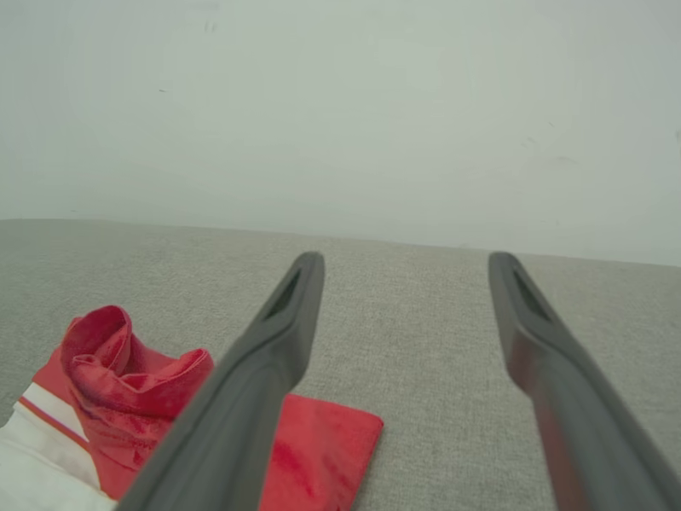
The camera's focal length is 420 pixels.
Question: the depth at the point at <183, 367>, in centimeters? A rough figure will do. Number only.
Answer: 23

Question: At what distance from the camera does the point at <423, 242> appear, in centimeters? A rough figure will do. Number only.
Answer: 71

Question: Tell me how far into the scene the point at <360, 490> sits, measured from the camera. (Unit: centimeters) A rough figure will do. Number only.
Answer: 23

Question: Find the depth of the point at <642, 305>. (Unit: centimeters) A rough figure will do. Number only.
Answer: 35

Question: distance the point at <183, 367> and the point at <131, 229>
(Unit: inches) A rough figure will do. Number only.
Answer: 18

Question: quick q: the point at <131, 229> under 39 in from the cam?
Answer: yes

